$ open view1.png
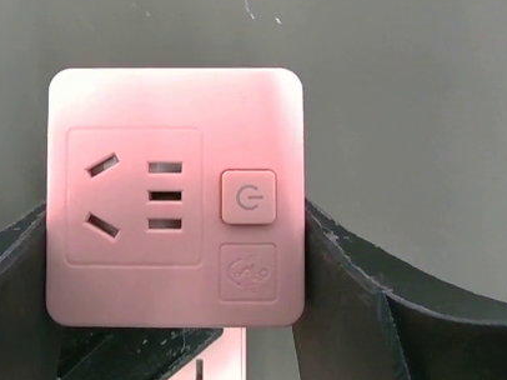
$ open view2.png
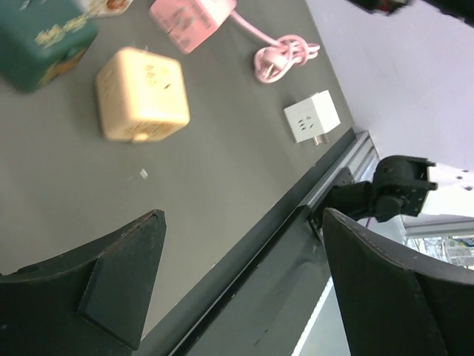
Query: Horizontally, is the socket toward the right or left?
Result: right
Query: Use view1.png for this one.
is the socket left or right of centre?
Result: left
